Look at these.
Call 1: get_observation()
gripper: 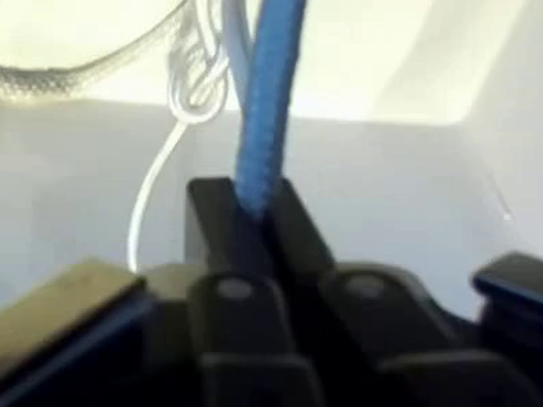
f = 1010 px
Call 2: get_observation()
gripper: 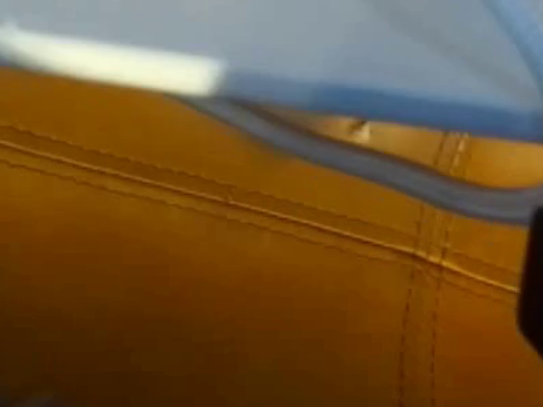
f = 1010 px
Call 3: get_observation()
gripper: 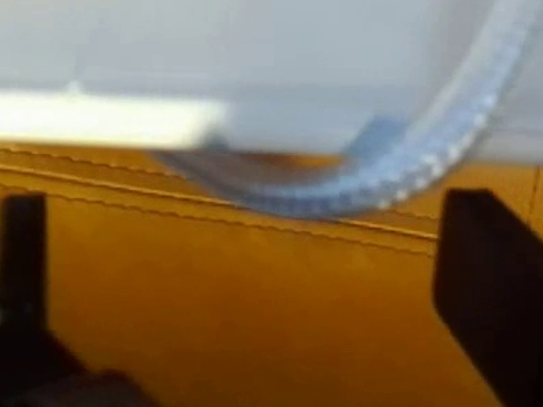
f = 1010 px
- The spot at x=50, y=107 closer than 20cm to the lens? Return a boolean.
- True
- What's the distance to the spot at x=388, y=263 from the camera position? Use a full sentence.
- The estimated depth of the spot at x=388, y=263 from the camera is 31.6cm.
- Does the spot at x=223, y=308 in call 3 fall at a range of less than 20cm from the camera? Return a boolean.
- False
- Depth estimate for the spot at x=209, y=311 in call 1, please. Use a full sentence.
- The distance between the lens and the spot at x=209, y=311 in call 1 is 12.2cm.
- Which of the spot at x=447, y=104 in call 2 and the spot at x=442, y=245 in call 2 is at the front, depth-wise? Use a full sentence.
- When the spot at x=447, y=104 in call 2 and the spot at x=442, y=245 in call 2 are compared by distance to the camera, the closer is the spot at x=447, y=104 in call 2.
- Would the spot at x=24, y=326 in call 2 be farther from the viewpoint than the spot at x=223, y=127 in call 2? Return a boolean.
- False
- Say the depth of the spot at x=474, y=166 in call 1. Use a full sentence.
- The spot at x=474, y=166 in call 1 sits 56.4cm from the camera.
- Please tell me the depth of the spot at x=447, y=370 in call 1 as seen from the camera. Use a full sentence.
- The camera sees the spot at x=447, y=370 in call 1 at a depth of 10.9cm.
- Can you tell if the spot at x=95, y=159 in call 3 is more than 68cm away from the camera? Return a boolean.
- False
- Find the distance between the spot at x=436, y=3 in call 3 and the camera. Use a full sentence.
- The estimated depth of the spot at x=436, y=3 in call 3 from the camera is 14.6cm.
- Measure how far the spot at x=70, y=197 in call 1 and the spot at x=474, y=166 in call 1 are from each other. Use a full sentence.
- The distance of the spot at x=70, y=197 in call 1 from the spot at x=474, y=166 in call 1 is about 21.9cm.
